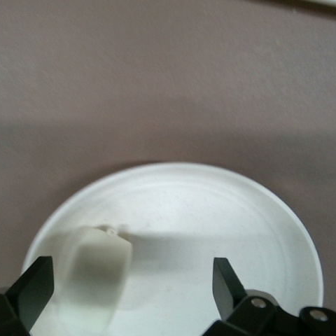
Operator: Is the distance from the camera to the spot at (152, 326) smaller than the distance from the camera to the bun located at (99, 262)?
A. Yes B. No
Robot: B
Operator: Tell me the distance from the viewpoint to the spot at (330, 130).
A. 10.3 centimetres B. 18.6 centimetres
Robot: B
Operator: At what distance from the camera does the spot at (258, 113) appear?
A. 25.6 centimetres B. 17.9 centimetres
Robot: B
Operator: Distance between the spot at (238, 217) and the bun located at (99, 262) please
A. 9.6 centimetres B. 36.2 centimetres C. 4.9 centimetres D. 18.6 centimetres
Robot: A
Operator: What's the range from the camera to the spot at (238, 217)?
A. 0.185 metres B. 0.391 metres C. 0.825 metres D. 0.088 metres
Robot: A
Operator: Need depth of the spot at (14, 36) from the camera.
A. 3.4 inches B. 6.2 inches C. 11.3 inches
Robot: B
